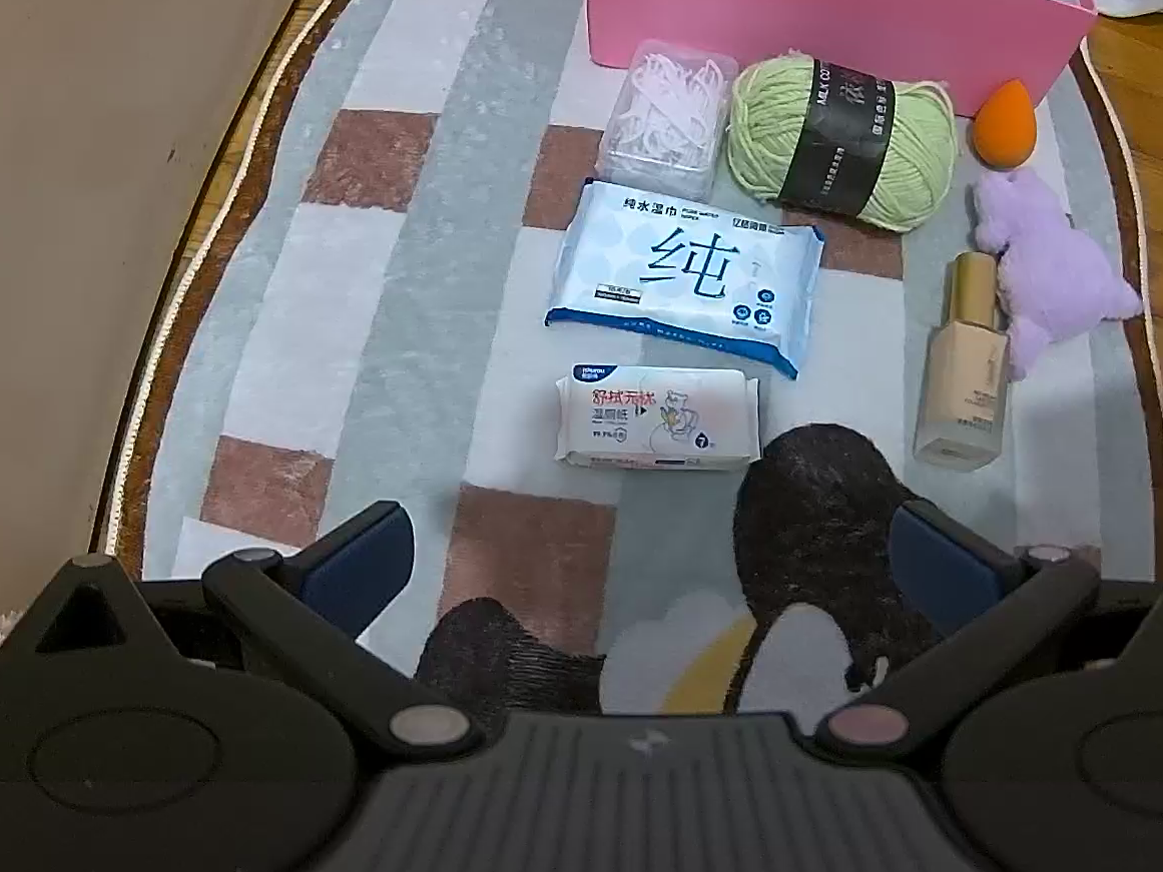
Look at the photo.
**Please tell me the depth of the white tissue packet seen at (x=616, y=414) as seen from the camera.**
I'd say 320 mm.

**Please tell me the depth of the purple plush toy seen at (x=1062, y=283) as seen from the camera.**
I'd say 342 mm.

**Please tell me the depth of the blue-white packet seen at (x=655, y=265) as seen from the camera.**
I'd say 357 mm.

**Please tell me the depth of the green yarn ball seen at (x=772, y=89) as seen from the camera.**
I'd say 341 mm.

**What is the longest dimension of the white tissue packet seen at (x=616, y=414)?**
Approximately 87 mm.

**I'd like the real length of the blue-white packet seen at (x=655, y=265), please.**
My estimate is 123 mm.

**Width of the white tissue packet seen at (x=616, y=414) please.**
Approximately 44 mm.

**Calculate the distance from the blue-white packet seen at (x=655, y=265) to the purple plush toy seen at (x=1062, y=283).**
Somewhere around 209 mm.

